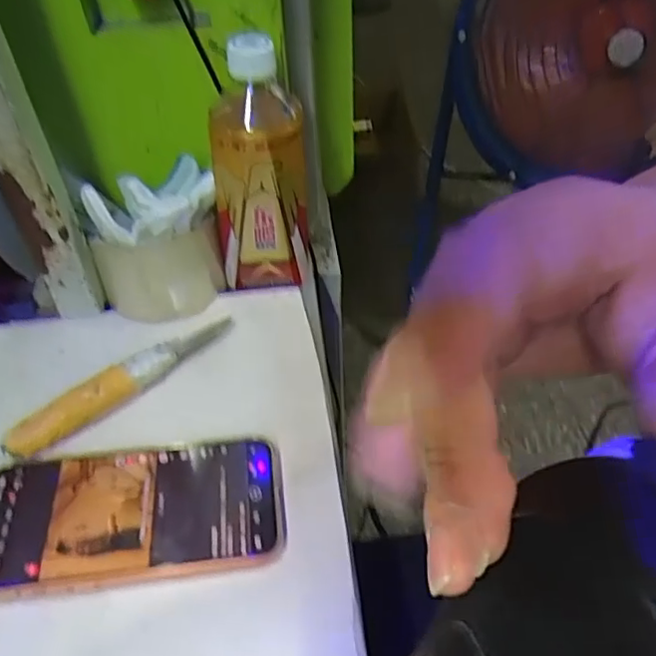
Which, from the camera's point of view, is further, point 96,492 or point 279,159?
point 279,159

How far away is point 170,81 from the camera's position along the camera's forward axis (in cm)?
42.1

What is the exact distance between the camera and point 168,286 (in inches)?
18.29

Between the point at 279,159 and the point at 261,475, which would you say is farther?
the point at 279,159

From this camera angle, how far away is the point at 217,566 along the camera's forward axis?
1.008ft

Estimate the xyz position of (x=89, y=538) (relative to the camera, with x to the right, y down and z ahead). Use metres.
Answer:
(-0.127, 0.112, 0.318)

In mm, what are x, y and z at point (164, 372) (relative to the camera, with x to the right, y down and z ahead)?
(-111, 30, 406)

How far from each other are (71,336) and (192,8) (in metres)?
0.249

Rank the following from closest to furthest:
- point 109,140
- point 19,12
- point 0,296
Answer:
1. point 19,12
2. point 109,140
3. point 0,296

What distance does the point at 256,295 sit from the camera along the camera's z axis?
476 millimetres

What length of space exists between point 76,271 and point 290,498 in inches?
8.93

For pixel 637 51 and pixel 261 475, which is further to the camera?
pixel 637 51

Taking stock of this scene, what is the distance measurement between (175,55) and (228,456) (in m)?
0.266

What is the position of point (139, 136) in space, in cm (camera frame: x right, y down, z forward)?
(-14.3, -14.5, 46.0)

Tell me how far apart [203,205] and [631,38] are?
3.905 feet

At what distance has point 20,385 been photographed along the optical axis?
1.376 ft

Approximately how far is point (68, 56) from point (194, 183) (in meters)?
0.117

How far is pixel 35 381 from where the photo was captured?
0.424 m

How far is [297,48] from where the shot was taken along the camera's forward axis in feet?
1.806

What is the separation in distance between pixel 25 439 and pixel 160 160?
0.234m

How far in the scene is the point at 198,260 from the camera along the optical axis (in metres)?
0.463

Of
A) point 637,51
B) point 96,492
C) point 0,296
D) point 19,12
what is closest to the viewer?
point 96,492

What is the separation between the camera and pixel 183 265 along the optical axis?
18.09 inches
